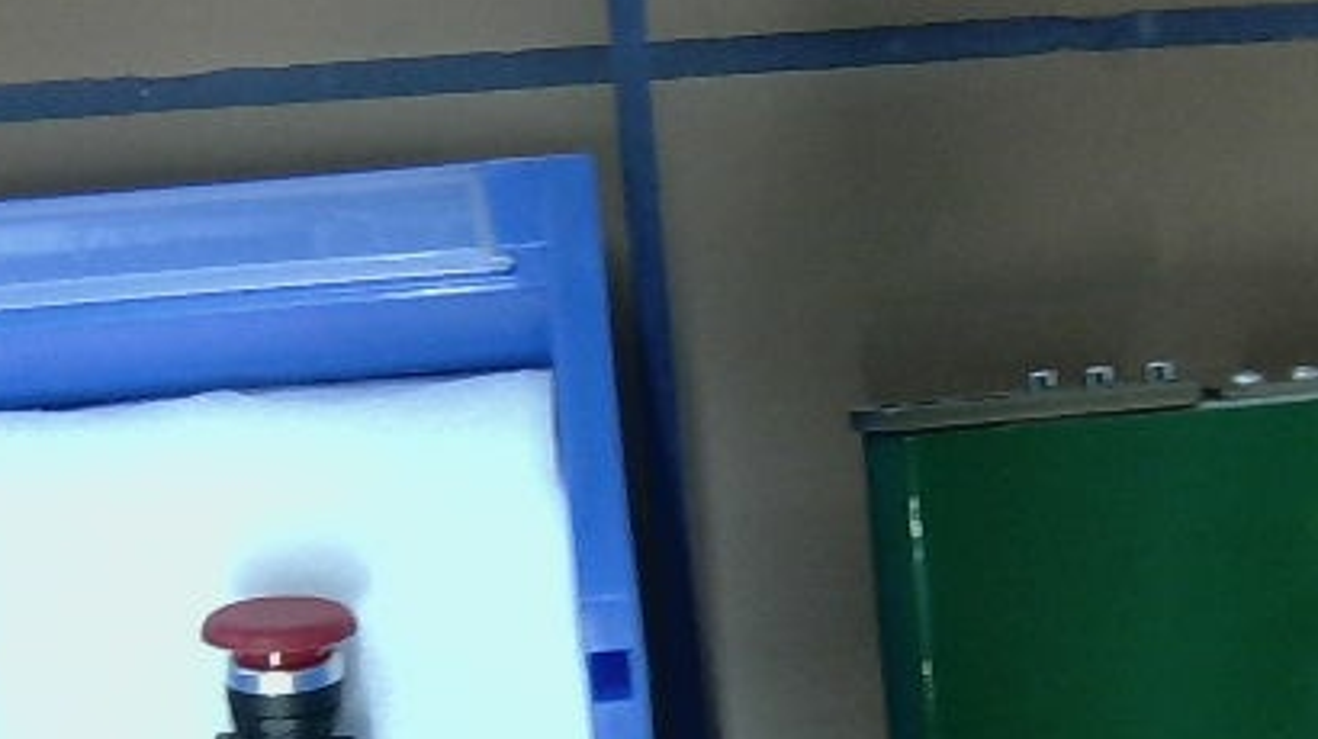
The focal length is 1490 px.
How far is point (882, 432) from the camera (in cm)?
35.7
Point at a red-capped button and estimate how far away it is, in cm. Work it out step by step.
Pixel: (294, 628)
Edge pixels: (204, 632), (355, 632)
Span in the image = 355 - 204 = 151 px
Physical span: about 3.6 cm
Depth = focal length * physical span / span in the image = 1490 * 3.6 / 151 = 35.5 cm
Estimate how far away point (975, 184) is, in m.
0.415
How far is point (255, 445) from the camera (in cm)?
38.8
